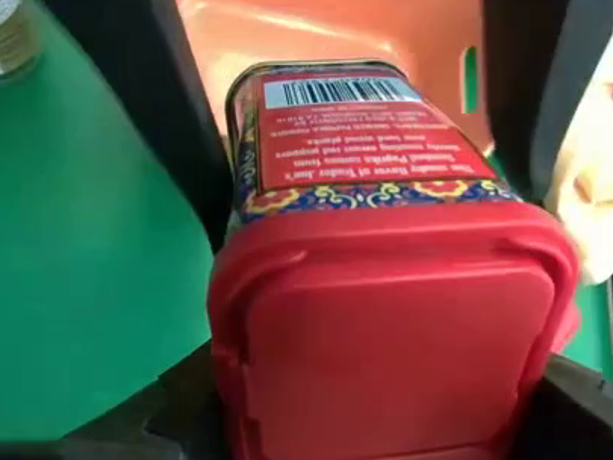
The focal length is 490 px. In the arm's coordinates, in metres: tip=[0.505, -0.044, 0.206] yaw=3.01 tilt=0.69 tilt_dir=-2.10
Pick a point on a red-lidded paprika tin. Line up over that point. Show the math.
Red-lidded paprika tin: pixel (356, 208)
Where the gripper would land: (367, 338)
Error right in the picture: about -0.024 m
Error up in the picture: about 0.010 m
Picture right, in the arm's axes = (cos(yaw), sin(yaw)) = (cos(3.01), sin(3.01)) = (-0.991, 0.131)
Picture up, in the arm's axes = (-sin(yaw), cos(yaw)) = (-0.131, -0.991)
Move = error right * picture right + error up * picture up = -0.024 * (-0.991, 0.131) + 0.010 * (-0.131, -0.991) = (0.022, -0.013) m
Goal = tip + move = (0.505, -0.044) + (0.022, -0.013) = (0.527, -0.057) m
Distance to move = sqrt(0.022^2 + (-0.013)^2) = 0.026 m
Lined up before the move (within 0.02 m)? 0.026 >= 0.02, so no
